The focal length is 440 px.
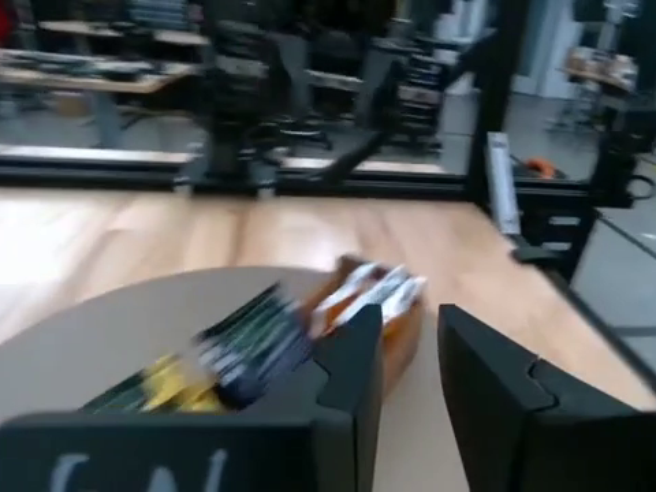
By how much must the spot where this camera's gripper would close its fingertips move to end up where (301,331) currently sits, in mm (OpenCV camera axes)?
(-36, 30, 155)

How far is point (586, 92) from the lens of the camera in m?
4.34

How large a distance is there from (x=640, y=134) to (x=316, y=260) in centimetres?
53.3

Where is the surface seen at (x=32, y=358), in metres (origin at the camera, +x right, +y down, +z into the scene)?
(-0.204, 0.078, 0.325)

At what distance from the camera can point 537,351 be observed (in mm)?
354

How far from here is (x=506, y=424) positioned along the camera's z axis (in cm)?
6.3

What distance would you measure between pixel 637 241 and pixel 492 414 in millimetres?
3273

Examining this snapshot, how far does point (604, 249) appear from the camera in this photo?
8.331 feet

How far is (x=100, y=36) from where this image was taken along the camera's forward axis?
9.857 feet

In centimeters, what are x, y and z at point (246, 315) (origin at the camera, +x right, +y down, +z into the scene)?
(-4.3, 3.7, 24.5)

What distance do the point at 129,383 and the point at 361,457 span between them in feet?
0.54

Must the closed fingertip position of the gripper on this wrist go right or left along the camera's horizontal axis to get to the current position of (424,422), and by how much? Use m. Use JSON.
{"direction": "right", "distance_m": 0.042}

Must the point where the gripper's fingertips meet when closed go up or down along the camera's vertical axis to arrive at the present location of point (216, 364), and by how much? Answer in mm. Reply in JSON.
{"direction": "down", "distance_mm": 38}

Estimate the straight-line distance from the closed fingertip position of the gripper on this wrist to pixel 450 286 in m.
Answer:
0.35

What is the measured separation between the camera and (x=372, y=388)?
0.08m

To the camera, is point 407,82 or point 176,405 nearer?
point 176,405

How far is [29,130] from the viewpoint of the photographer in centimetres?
322.0

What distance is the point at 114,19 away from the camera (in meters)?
3.13

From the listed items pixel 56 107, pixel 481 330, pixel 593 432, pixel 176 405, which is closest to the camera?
pixel 593 432

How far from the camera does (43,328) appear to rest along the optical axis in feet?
1.16

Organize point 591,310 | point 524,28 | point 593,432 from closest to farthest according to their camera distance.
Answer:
point 593,432 → point 591,310 → point 524,28

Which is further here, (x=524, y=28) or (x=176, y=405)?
(x=524, y=28)

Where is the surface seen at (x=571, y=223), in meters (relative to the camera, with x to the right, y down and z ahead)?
(0.394, -0.037, 0.678)

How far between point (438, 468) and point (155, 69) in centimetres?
212.8

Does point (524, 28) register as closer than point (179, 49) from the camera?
Yes

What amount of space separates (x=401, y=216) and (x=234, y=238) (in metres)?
0.22

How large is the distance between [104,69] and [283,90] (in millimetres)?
1919
